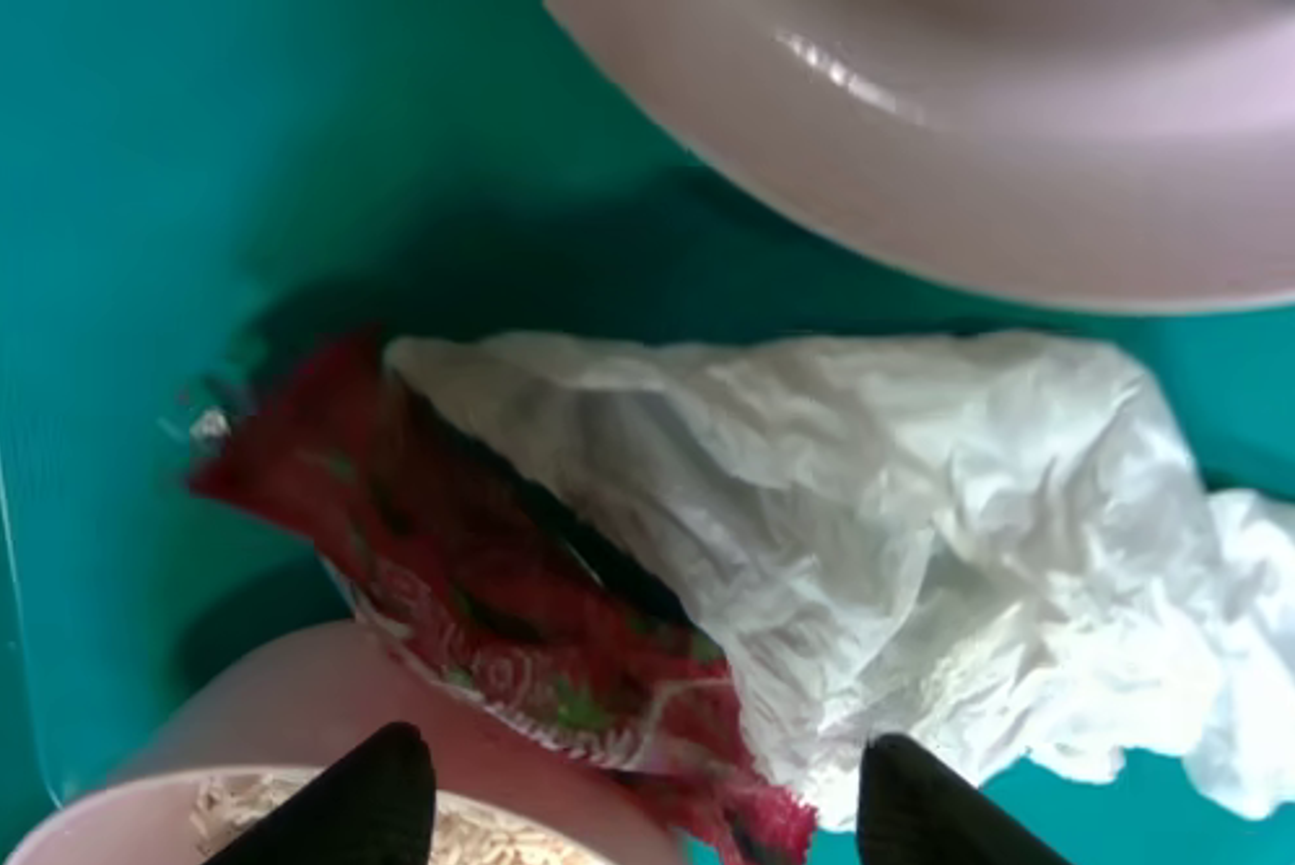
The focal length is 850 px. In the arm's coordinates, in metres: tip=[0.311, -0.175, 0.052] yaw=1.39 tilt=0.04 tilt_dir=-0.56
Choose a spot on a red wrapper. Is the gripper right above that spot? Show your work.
Red wrapper: pixel (517, 624)
Going straight down, the gripper lands at: (646, 576)
Error right in the image ≈ -0.018 m
Error up in the image ≈ -0.001 m
Image right, in the arm's axes = (cos(yaw), sin(yaw)) = (cos(1.39), sin(1.39)) = (0.180, 0.984)
Image up, in the arm's axes = (-sin(yaw), cos(yaw)) = (-0.984, 0.180)
Move = error right * image right + error up * image up = -0.018 * (0.180, 0.984) + (-0.001) * (-0.984, 0.180) = (-0.002, -0.018) m
Target = tip + move = (0.311, -0.175) + (-0.002, -0.018) = (0.309, -0.193) m
Distance to move = sqrt((-0.002)^2 + (-0.018)^2) = 0.018 m
Lined up (within 0.02 m)? 0.018 < 0.02, so yes
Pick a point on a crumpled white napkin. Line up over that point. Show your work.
Crumpled white napkin: pixel (932, 562)
Going straight down, the gripper lands at: (646, 576)
Error right in the image ≈ 0.043 m
Error up in the image ≈ 0.002 m
Image right, in the arm's axes = (cos(yaw), sin(yaw)) = (cos(1.39), sin(1.39)) = (0.180, 0.984)
Image up, in the arm's axes = (-sin(yaw), cos(yaw)) = (-0.984, 0.180)
Move = error right * image right + error up * image up = 0.043 * (0.180, 0.984) + 0.002 * (-0.984, 0.180) = (0.006, 0.043) m
Target = tip + move = (0.311, -0.175) + (0.006, 0.043) = (0.317, -0.132) m
Distance to move = sqrt(0.006^2 + 0.043^2) = 0.043 m
Lined up to begin with (within 0.02 m)? 0.043 >= 0.02, so no
